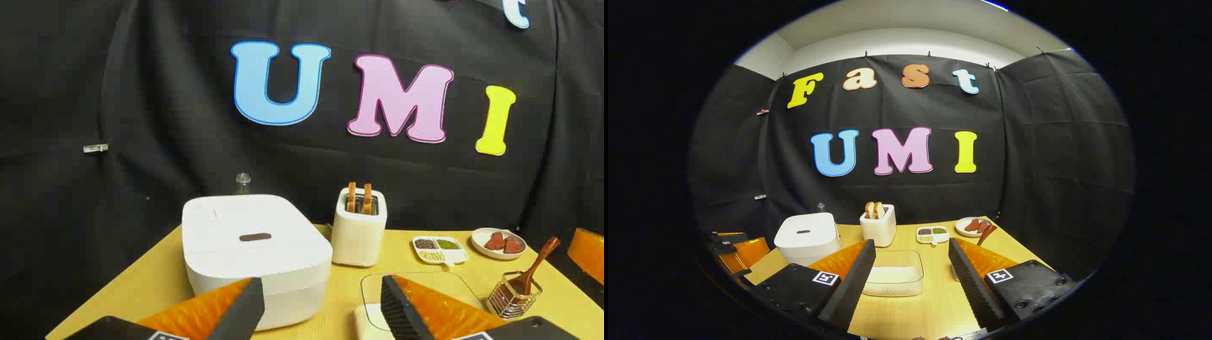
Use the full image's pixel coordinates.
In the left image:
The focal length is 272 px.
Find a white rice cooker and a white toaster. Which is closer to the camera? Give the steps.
White rice cooker: at (254, 253), depth ≈ 35.7 cm
White toaster: at (359, 226), depth ≈ 60.8 cm
Comparison: 35.7 < 60.8
Closer: white rice cooker
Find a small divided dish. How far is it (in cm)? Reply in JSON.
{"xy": [439, 247], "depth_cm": 69.6}
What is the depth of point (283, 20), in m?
0.795
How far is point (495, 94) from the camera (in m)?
0.838
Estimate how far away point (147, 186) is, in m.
0.865
